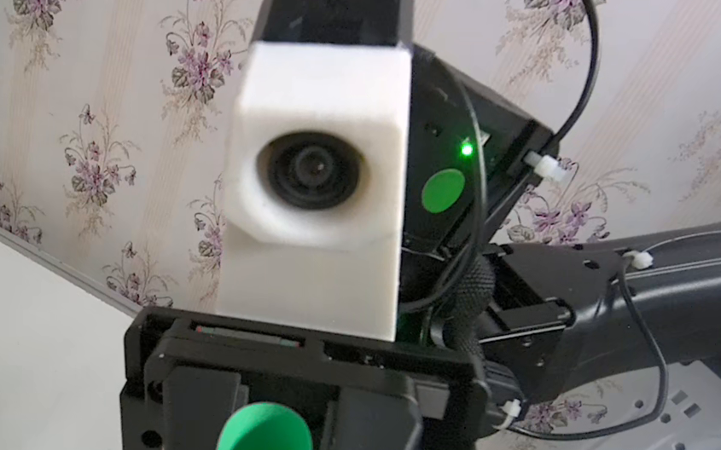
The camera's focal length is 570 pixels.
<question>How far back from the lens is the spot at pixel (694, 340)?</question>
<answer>32.8 cm from the camera.</answer>
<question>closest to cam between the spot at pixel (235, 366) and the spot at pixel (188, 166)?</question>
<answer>Closer: the spot at pixel (235, 366)</answer>
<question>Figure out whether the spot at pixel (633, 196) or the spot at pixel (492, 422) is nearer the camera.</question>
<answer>The spot at pixel (492, 422) is in front.</answer>
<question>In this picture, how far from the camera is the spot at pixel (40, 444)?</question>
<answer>Looks like 48.3 cm.</answer>
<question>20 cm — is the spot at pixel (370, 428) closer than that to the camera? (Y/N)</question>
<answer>Y</answer>
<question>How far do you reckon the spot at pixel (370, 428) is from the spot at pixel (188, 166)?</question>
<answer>The distance is about 66.9 cm.</answer>
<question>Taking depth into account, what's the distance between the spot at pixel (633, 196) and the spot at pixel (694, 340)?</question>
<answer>They're about 40.3 cm apart.</answer>
